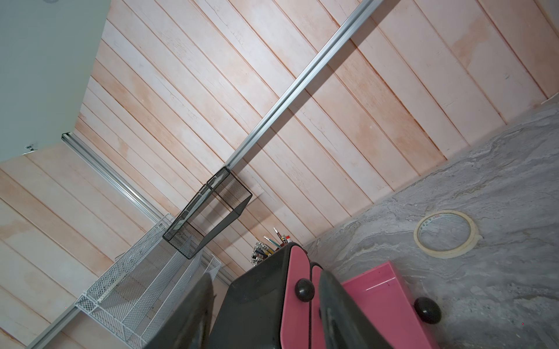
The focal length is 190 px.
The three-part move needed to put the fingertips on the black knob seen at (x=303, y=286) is 2.1 inches to the right, 7.7 inches down and 5.3 inches forward.
